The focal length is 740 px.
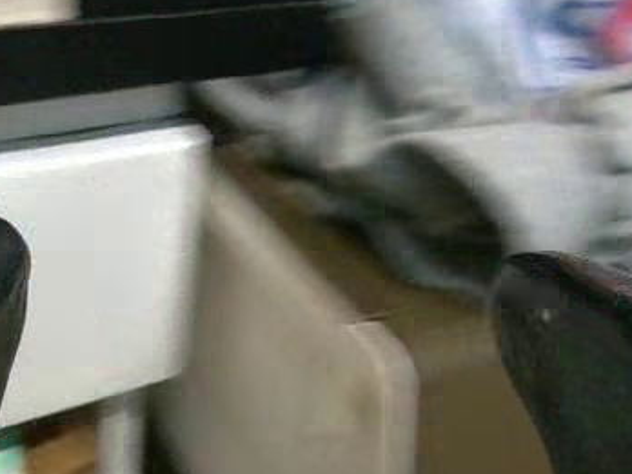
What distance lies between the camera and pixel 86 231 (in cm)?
33.8

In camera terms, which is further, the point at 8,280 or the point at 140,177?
the point at 140,177

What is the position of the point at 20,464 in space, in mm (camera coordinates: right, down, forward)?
(-181, 141, 441)

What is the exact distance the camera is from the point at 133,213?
0.35 metres

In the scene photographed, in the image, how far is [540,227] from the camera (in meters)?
0.28

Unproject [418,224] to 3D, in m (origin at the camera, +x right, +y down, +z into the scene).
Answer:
(0.036, -0.004, 0.272)

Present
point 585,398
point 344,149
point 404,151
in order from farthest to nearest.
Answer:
point 344,149 → point 404,151 → point 585,398

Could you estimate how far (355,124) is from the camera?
321 mm

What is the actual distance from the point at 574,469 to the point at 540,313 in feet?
0.06

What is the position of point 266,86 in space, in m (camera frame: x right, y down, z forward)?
(-0.024, -0.071, 0.350)

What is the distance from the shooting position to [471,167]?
26.8 centimetres

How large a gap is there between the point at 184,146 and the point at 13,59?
0.313ft

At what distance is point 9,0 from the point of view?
10.05 inches

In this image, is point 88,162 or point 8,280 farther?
point 88,162

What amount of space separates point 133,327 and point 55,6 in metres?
0.18

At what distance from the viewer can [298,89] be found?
34.4cm

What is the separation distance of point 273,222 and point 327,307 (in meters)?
0.06

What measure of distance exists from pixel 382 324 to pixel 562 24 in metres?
0.22

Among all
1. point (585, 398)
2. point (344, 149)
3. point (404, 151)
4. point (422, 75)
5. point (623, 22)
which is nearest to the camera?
point (585, 398)

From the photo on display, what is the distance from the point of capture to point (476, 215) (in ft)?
0.89

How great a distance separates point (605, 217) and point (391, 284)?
3.46 inches

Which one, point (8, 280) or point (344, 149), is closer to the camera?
point (8, 280)

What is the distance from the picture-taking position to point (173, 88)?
0.33 metres
